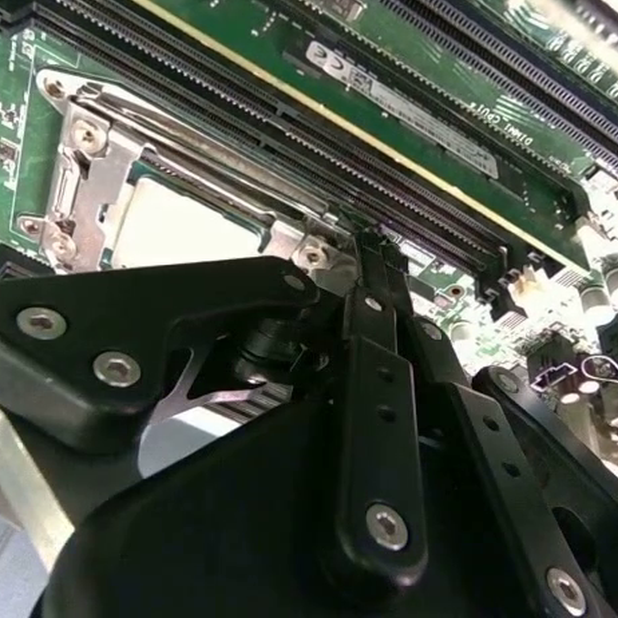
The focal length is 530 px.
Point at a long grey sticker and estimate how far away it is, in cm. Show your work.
Position in the image: (323, 56)
Edge pixels: (308, 48), (497, 170)
Span in pixels = √((497 - 308)² + (170 - 48)²) = 225 px
Real span ≈ 4.8 cm
Distance = focal length · real span / span in pixels = 530 · 4.8 / 225 = 11.3 cm
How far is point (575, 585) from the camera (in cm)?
6.5
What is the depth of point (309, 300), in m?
0.109
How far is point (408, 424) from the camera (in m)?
0.082
